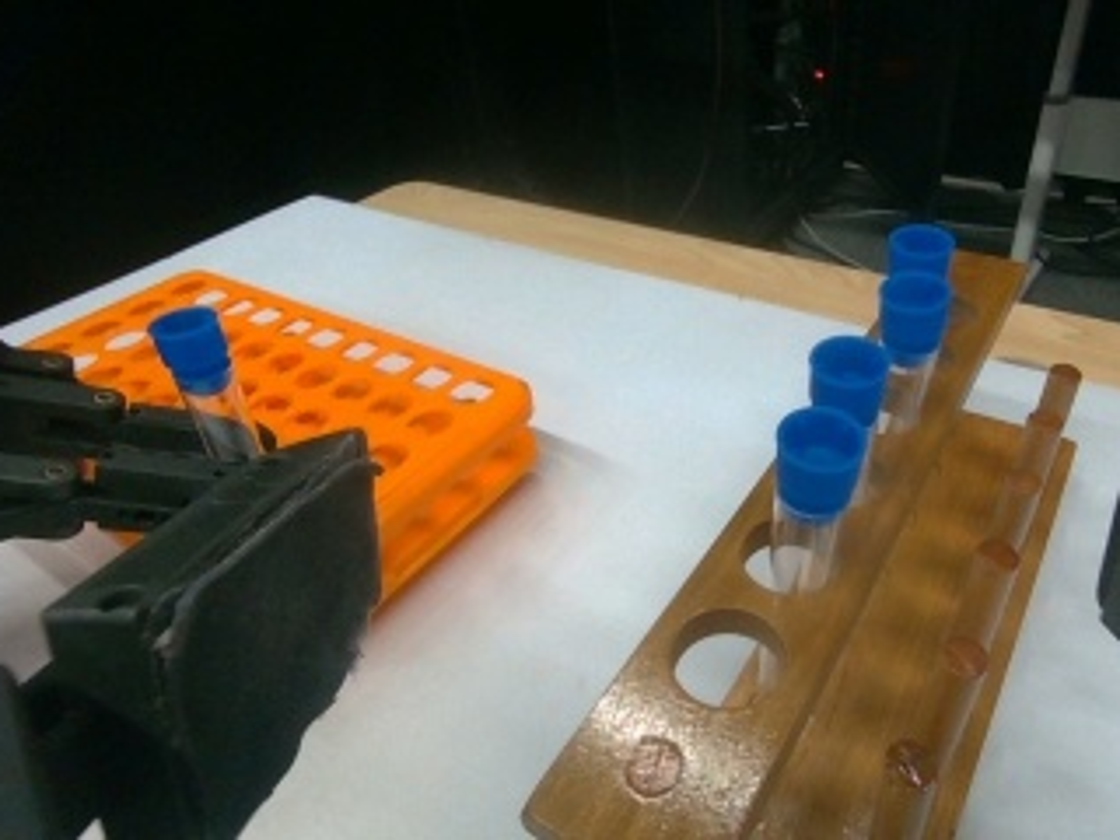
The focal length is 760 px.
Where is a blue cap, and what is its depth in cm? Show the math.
Position in the image: (817, 435)
Endpoints: (822, 407), (822, 516)
Apparent size = 516 − 407 = 109 px
Physical size ≈ 2.0 cm
Distance from the camera = focal length × physical size / apparent size = 760 × 2.0 / 109 = 13.9 cm
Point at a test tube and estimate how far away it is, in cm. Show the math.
Position in the image: (190, 341)
Endpoints: (183, 399), (233, 374)
Apparent size = √((233 − 183)² + (399 − 374)²) = 56 px
Physical size ≈ 1.4 cm
Distance from the camera = focal length × physical size / apparent size = 760 × 1.4 / 56 = 19.0 cm
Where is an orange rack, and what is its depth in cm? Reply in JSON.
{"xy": [330, 372], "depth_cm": 31.8}
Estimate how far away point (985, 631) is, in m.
0.187
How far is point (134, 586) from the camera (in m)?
0.056
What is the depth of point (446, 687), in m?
0.246
